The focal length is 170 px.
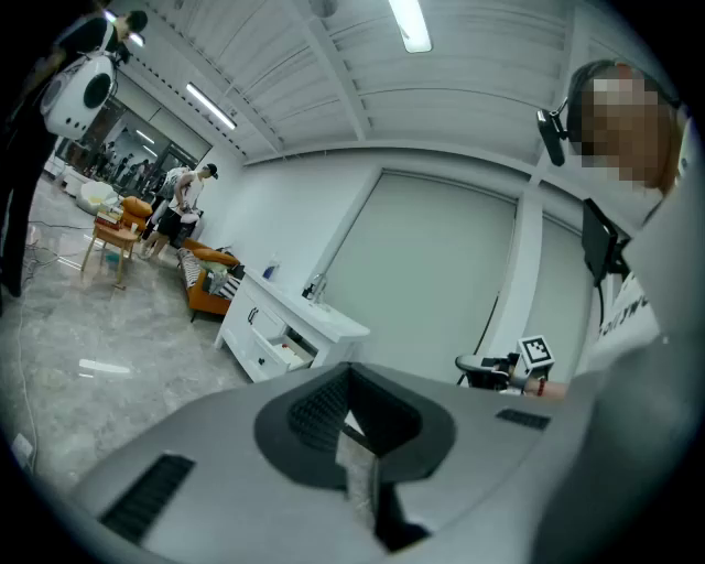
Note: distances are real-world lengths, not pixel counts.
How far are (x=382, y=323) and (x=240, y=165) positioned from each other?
459.1cm

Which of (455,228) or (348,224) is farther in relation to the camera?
(348,224)

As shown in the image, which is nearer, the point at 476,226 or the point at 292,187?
the point at 476,226

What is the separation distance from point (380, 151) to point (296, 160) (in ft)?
4.873

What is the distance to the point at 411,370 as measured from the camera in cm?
117.9

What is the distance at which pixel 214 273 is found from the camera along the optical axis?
1238mm

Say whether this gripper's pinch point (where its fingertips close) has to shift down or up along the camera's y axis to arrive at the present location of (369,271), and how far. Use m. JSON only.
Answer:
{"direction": "up", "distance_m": 0.153}

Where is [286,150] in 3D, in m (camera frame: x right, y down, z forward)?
(-1.115, -2.279, 2.313)

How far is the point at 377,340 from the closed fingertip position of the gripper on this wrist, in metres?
1.309

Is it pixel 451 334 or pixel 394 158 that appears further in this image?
pixel 394 158

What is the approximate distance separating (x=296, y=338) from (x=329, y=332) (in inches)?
13.88

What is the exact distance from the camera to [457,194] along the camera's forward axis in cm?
137.1

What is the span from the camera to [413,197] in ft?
5.053

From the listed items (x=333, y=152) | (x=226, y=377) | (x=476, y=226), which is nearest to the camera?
(x=226, y=377)

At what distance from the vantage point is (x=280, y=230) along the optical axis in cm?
189.6

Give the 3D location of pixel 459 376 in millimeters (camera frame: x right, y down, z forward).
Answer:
(821, 715, 1036)

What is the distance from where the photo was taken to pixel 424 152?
1.448 meters

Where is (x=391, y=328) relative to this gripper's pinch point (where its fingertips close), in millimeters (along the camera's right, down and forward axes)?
(317, 327, 1204)

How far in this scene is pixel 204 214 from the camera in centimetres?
284.2

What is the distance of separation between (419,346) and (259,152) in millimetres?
4400

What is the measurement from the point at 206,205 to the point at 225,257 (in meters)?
2.439

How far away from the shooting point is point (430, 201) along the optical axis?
146.4 centimetres

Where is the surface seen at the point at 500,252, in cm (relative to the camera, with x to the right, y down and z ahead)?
(125.6, -25.1, 111.8)

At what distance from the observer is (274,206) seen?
6.932 ft

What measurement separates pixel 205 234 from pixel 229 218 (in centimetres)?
106.2

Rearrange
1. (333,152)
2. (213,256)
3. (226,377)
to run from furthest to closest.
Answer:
(333,152), (213,256), (226,377)

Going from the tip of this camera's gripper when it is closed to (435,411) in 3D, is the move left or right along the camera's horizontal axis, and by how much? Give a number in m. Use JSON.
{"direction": "right", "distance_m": 0.023}
